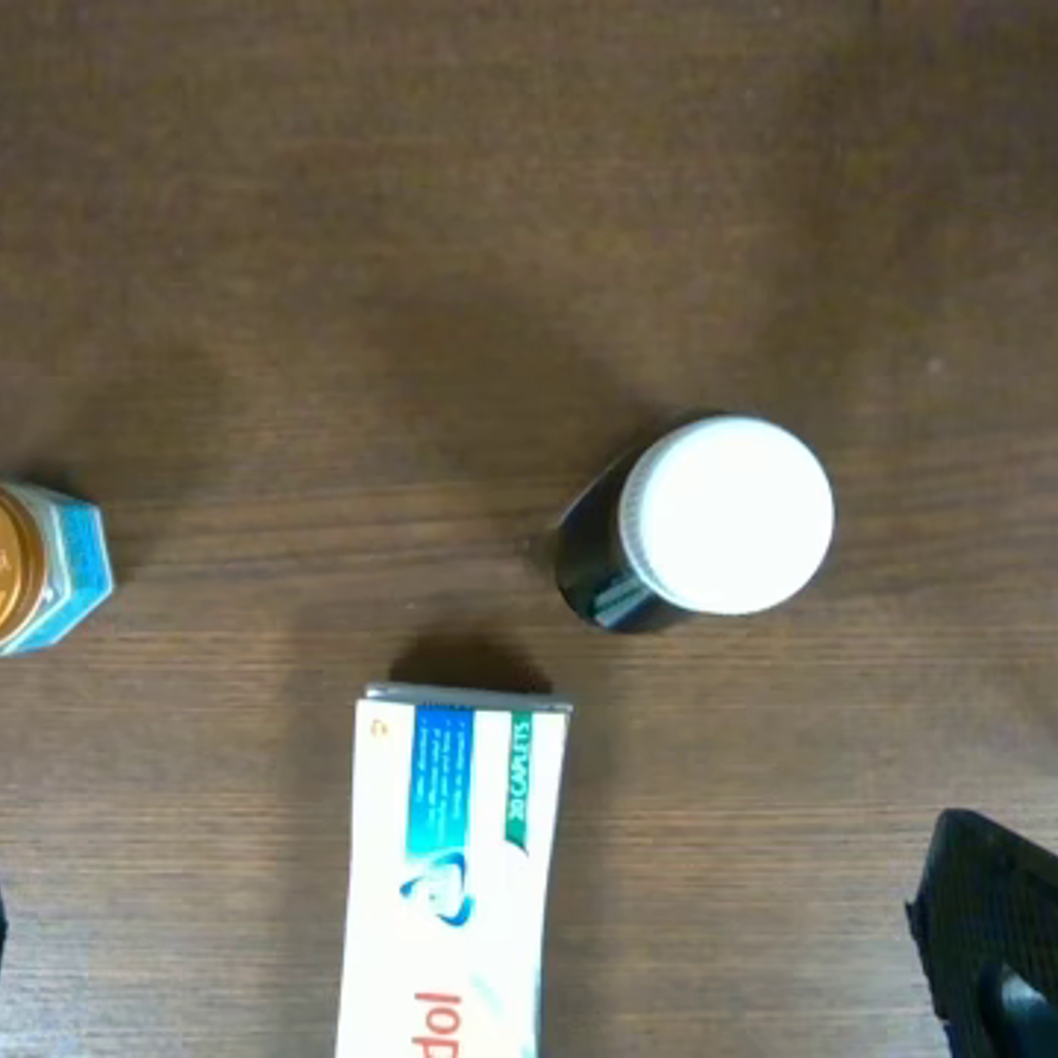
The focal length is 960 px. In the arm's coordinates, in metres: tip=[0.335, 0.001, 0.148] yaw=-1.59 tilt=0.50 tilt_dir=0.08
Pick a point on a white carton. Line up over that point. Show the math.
White carton: at (454, 747)
Spot straight below the gripper: (494, 696)
Gap right in the image ≈ -0.010 m
Gap up in the image ≈ -0.011 m
Image right, in the arm's axes = (cos(yaw), sin(yaw)) = (cos(-1.59), sin(-1.59)) = (-0.019, -1.000)
Image up, in the arm's axes = (-sin(yaw), cos(yaw)) = (1.000, -0.019)
Move = gap right · image right + gap up · image up = -0.010 · (-0.019, -1.000) + (-0.011) · (1.000, -0.019) = (-0.011, 0.010) m
New position = tip + move = (0.335, 0.001) + (-0.011, 0.010) = (0.324, 0.011) m
Length of the move = √((-0.011)² + 0.010²) = 0.015 m
Already lined up (within 0.02 m)? 0.015 < 0.02, so yes
